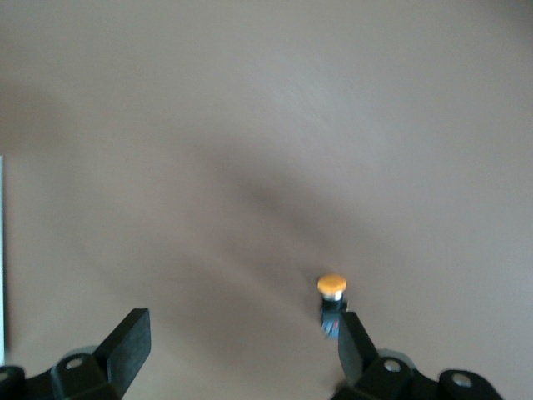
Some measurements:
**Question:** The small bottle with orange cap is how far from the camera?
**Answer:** 43.7 cm

